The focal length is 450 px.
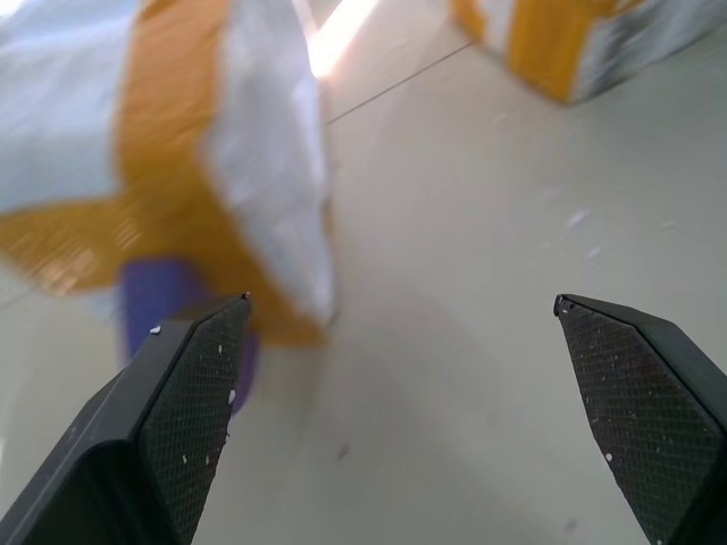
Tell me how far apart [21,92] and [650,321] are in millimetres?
190

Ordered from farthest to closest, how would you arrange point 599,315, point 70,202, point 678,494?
point 70,202, point 599,315, point 678,494

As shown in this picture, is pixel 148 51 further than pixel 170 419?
Yes

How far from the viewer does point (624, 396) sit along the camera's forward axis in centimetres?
7.7

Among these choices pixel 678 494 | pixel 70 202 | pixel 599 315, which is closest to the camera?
pixel 678 494

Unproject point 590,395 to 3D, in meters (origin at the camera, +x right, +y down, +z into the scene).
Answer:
(0.046, 0.024, 0.089)

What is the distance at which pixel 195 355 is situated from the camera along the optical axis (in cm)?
7.3

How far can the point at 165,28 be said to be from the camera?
0.493 feet

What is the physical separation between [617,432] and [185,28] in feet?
0.55

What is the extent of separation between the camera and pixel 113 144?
0.13m

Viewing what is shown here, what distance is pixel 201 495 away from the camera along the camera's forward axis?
2.86 inches

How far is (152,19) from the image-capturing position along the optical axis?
153 millimetres

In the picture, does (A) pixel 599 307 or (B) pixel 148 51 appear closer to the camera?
(A) pixel 599 307

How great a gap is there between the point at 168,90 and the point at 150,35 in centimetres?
2.9

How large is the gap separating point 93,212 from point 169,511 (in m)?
0.12

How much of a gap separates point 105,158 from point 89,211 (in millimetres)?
21

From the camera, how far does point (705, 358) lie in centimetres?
6.8

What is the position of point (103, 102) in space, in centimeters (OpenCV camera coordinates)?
(-8.0, -5.4, 13.9)

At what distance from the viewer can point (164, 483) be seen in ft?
0.20

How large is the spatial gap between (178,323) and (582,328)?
0.08 meters

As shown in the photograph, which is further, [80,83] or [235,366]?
[80,83]

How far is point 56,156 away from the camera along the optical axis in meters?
0.14

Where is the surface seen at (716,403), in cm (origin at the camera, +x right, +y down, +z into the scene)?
(4.8, 1.8, 6.0)
